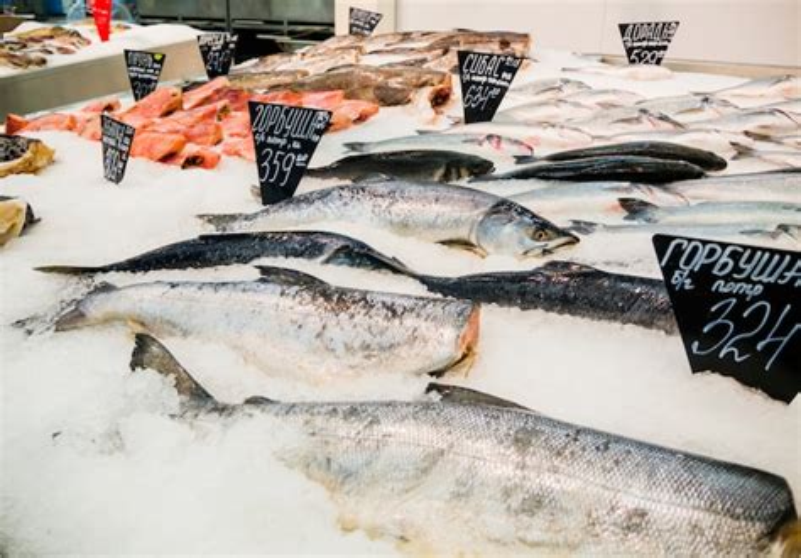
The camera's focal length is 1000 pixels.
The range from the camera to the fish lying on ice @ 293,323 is 81.2 cm.
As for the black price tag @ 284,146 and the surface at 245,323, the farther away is the black price tag @ 284,146.
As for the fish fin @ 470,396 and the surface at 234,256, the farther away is the surface at 234,256.
